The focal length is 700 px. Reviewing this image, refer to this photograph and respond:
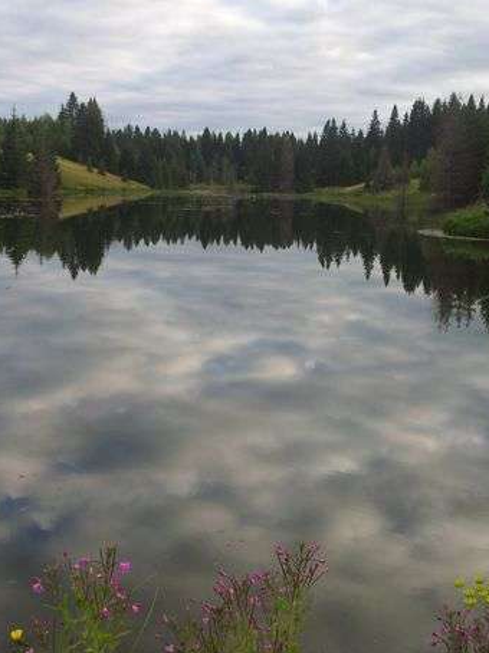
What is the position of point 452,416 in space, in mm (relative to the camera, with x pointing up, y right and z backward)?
(-2068, 4787, -16201)

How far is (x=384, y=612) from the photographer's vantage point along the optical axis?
843 cm

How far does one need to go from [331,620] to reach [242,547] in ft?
6.33

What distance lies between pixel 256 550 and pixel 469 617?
282 cm

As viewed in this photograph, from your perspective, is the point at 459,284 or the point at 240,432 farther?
the point at 459,284

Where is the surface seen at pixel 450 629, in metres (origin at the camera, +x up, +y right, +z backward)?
(-2.29, 1.56, -5.37)

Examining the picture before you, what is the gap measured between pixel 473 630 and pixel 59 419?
1092 centimetres

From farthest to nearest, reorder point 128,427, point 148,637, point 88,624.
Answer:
1. point 128,427
2. point 148,637
3. point 88,624

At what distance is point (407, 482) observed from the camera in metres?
12.4

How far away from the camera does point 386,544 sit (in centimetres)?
1018

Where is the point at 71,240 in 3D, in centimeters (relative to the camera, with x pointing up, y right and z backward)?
(676, -1369, -5463)

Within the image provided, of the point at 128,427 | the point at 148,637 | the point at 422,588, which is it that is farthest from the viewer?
the point at 128,427

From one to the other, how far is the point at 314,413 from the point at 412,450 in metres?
2.68

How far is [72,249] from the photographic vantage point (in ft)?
160

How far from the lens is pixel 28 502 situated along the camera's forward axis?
10807 mm

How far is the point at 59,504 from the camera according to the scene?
10.8 metres

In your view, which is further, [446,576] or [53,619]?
[446,576]

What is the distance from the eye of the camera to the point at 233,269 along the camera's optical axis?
42.6 m

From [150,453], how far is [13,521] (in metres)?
3.36

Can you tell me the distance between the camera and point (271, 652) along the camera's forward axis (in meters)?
4.63

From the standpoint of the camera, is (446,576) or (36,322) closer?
(446,576)

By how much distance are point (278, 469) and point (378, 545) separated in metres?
2.94

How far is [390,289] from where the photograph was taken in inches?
1434
